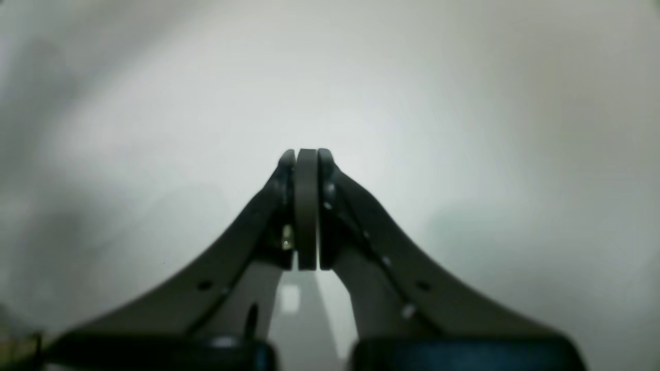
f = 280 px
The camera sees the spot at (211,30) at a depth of twenty centimetres.
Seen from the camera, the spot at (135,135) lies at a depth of nineteen centimetres.
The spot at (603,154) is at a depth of twenty-one centimetres.
